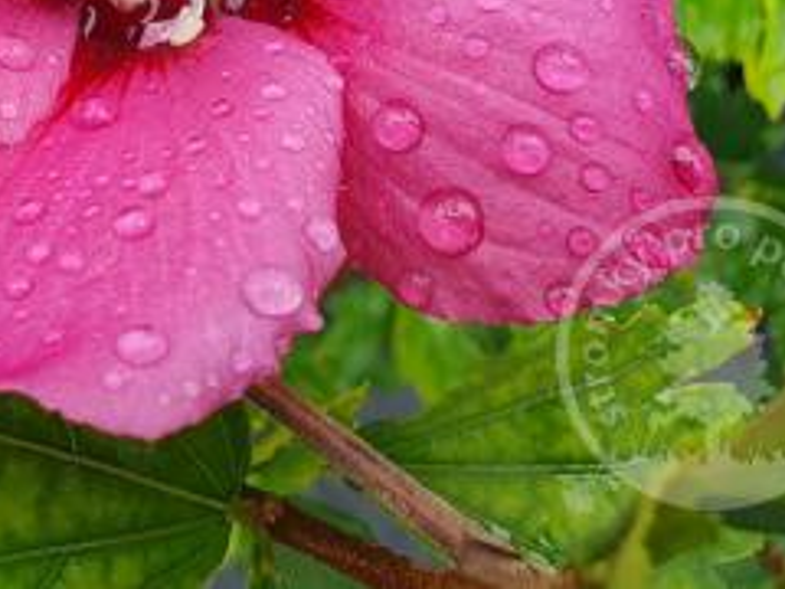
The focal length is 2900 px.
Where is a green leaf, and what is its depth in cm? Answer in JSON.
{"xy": [544, 440], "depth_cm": 27.8}
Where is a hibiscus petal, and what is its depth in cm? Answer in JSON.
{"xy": [488, 11], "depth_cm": 22.1}
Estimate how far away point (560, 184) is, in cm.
22.2
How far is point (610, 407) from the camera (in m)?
0.28
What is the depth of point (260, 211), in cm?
21.5
